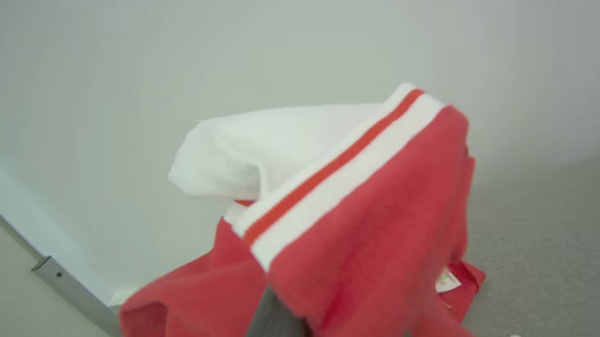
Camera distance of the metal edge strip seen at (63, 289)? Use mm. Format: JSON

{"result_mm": 561}

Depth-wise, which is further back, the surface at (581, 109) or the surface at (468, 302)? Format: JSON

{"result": "surface at (581, 109)"}

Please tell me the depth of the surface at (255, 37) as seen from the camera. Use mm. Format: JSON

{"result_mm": 401}

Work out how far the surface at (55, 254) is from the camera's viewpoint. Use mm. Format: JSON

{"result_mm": 572}

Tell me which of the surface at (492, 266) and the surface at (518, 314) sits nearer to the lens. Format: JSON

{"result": "surface at (518, 314)"}

